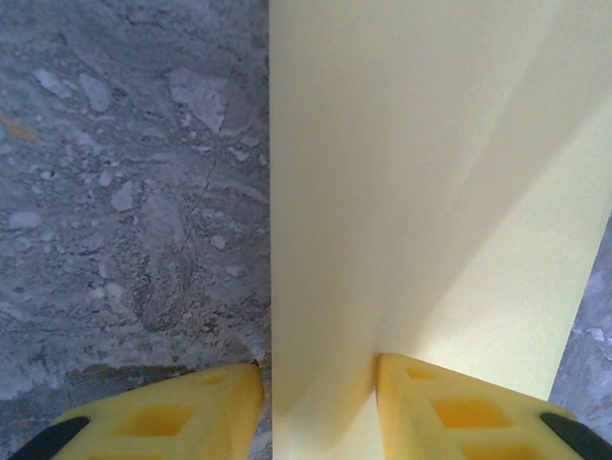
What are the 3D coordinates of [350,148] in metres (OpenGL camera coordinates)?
(0.008, 0.015, -0.073)

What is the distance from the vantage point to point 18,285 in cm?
6.8

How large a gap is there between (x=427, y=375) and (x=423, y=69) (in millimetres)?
58

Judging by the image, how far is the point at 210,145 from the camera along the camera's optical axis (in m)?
0.068

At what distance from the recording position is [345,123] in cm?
7.1

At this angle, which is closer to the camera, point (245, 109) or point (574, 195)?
point (245, 109)

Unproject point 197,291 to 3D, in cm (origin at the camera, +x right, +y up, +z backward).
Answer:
(-2.1, -1.2, -7.8)

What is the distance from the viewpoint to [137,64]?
60 mm

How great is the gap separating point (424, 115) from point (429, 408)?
5.2cm

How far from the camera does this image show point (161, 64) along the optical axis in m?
0.061

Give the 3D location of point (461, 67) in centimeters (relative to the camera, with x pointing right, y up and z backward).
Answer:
(2.9, 3.1, -7.4)

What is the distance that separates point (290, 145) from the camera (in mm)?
70

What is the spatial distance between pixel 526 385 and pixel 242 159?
4.34 inches

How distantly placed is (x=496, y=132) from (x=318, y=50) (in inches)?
1.66

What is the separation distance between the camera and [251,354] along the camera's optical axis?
0.088 m

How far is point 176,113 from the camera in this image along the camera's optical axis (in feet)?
0.212

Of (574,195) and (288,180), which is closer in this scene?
(288,180)

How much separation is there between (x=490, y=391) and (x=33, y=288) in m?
0.082

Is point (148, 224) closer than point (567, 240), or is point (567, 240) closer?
point (148, 224)

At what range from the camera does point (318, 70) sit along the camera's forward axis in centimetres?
6.6
